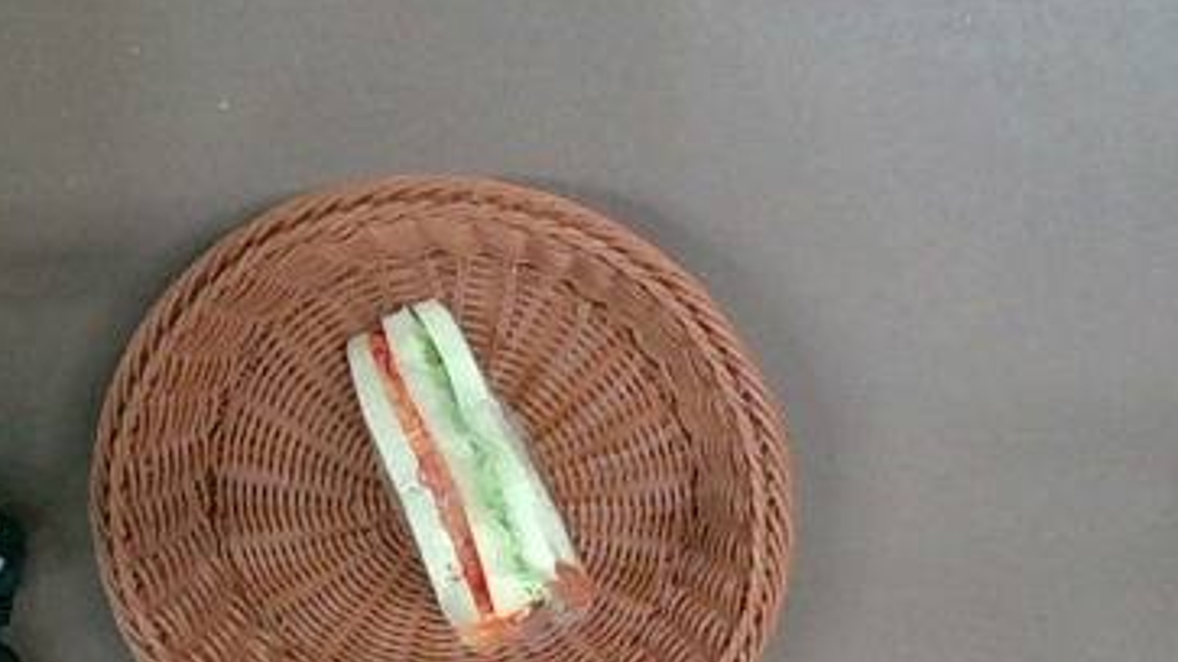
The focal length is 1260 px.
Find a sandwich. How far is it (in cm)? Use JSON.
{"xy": [478, 507], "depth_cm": 47.5}
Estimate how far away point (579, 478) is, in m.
0.562
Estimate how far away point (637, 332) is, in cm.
54.4
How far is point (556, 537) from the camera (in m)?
0.488
